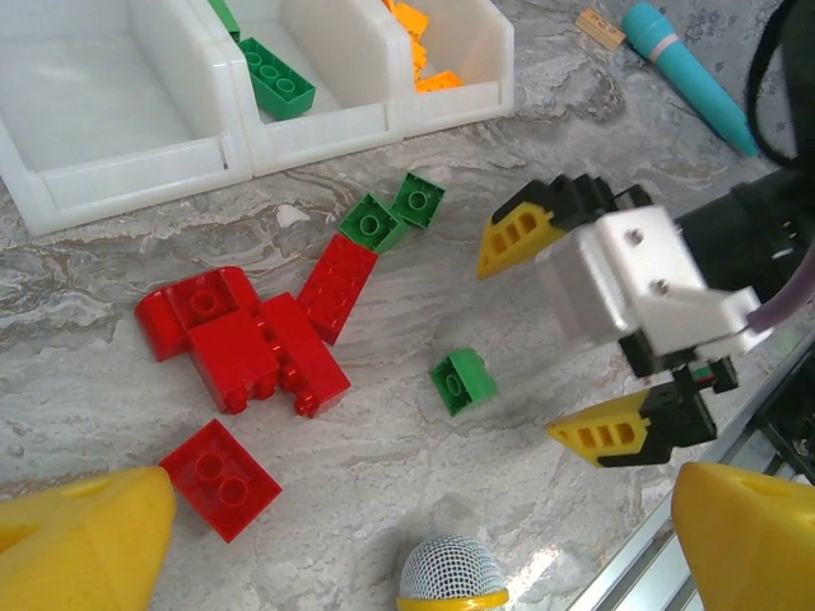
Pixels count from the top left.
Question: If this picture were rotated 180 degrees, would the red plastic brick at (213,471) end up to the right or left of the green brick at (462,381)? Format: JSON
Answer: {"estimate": "right"}

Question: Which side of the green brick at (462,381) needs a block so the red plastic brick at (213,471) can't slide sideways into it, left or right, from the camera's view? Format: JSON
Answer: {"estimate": "left"}

